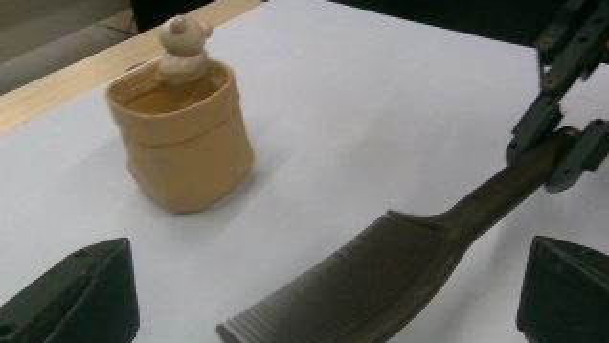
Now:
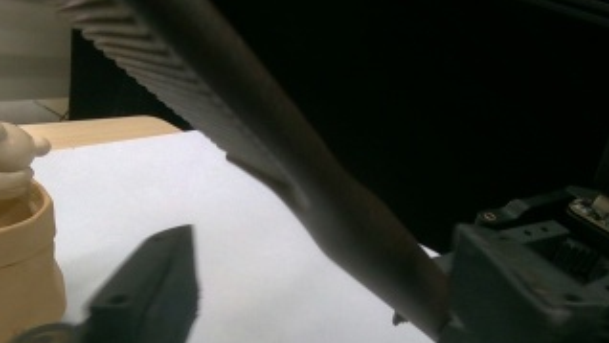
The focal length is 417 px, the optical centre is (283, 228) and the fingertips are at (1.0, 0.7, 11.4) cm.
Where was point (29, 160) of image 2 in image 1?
[202, 43]
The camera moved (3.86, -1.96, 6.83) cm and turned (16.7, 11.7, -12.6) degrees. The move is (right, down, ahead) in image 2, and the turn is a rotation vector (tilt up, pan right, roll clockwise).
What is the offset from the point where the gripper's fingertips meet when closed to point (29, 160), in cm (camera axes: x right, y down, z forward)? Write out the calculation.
In image 1: (202, 43)
Lens distortion: small
Corrected for the turn = (202, 43) rotated by (-16.7, -11.7, 12.6) degrees = (149, 148)
Parallax in x = 149 − 29 = 120 px
Pixels from centre = 149 − 283 = -134 px
Depth = (focal length × move right − pixels from centre × move ahead) / parallax = (417 × 3.86 − (-134) × 6.83) / 120 = (1609.62 − (-915.22)) / 120 = 2524.84 / 120 = 21.0 cm
Right of the camera = (x − centre x) × depth / focal length = (29 − 283) × 21.0 / 417 = -12.8 cm
Down from the camera = (y − centre y) × depth / focal length = (160 − 228) × 21.0 / 417 = -3.4 cm
From the fingertips = (right, down, depth) − fingertips = (-12.8, -3.4, 21.0) − (1.0, 0.7, 11.4) = (-13.8, -4.1, 9.6) cm
Between the fingers? no
